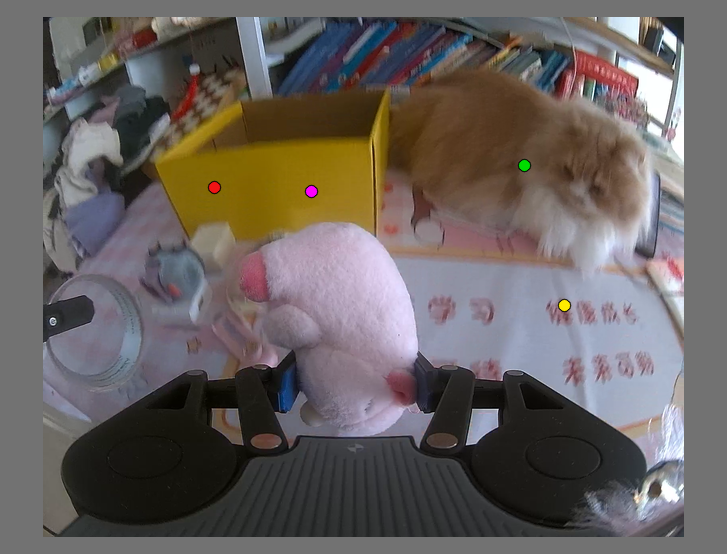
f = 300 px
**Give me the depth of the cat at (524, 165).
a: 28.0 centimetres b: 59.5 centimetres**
a

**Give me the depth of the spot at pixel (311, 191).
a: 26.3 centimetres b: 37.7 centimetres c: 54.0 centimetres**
a

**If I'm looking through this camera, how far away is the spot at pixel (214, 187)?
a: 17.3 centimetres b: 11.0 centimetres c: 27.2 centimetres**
c

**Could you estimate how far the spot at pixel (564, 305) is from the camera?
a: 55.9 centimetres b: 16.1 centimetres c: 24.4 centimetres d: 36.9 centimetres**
c

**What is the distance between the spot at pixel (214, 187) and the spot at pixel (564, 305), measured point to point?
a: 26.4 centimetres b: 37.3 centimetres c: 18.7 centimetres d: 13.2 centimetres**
b

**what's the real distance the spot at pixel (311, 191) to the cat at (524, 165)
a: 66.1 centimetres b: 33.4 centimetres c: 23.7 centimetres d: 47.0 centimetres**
c

